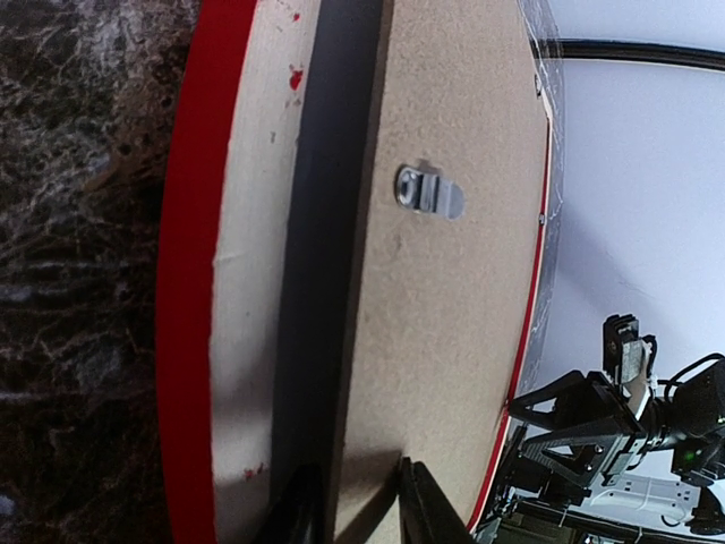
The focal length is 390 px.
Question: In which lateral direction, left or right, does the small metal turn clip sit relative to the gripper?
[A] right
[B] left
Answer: A

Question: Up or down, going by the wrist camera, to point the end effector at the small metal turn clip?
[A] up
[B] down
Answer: A

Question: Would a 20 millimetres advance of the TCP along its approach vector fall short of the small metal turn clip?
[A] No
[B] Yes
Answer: B

